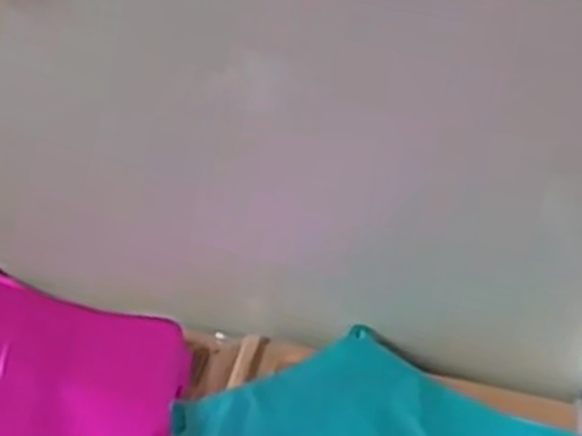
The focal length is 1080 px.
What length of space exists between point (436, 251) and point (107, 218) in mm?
225

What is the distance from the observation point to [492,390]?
2.420ft

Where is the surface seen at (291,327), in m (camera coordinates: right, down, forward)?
(-0.001, 0.075, 0.742)

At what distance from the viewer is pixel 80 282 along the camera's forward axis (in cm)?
73.4

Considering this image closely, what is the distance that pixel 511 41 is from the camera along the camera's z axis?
2.410ft

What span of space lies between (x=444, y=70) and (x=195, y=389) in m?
0.270

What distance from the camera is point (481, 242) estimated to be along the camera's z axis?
2.456 ft

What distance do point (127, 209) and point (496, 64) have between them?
0.263 m

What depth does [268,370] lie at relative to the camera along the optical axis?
713 millimetres

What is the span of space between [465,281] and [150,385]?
22.8 centimetres

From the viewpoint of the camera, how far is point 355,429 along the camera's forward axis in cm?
66.0

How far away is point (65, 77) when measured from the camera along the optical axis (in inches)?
26.68

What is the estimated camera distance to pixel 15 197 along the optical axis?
2.353ft

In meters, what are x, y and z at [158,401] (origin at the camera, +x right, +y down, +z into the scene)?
(-0.082, 0.114, 0.659)

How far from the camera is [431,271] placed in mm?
750

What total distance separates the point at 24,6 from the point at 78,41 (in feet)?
0.128

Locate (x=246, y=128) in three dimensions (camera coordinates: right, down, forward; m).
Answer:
(-0.031, -0.059, 0.728)
